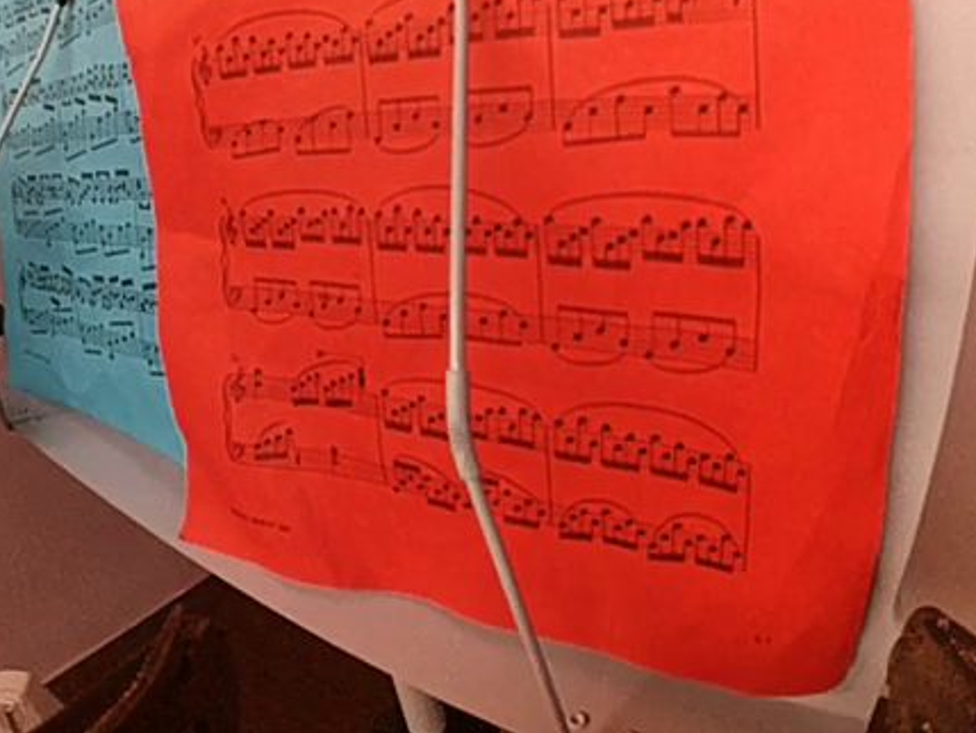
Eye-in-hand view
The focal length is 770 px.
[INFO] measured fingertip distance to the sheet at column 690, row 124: 9.6 cm
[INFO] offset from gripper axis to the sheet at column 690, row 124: 2.4 cm right, 5.3 cm up
